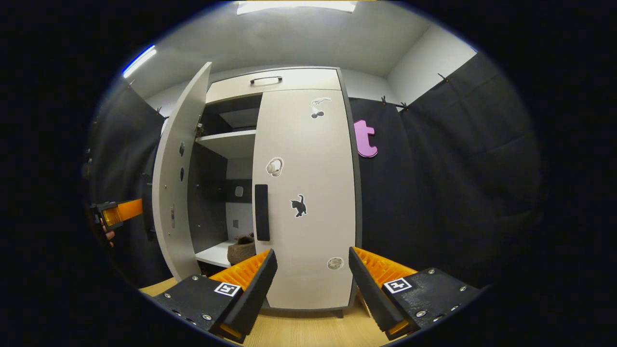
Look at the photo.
How far is point <246, 179> away from the shoe cabinet at <279, 82> (inches)? Roughly is fine. Digits only.

20

Estimate the camera's range to the brown shoe at <241, 248>. (in inches) Roughly is fine. Digits only.

13

What is the depth value of point <222, 139> (inches)? Roughly is fine. Digits only.

18

What's the z-distance of the shoe cabinet at <279, 82> from the camera (inches)? Roughly is fine. Digits only.

17

Is point <290, 279> less than 18 inches away from where the picture was taken? Yes or no?

yes

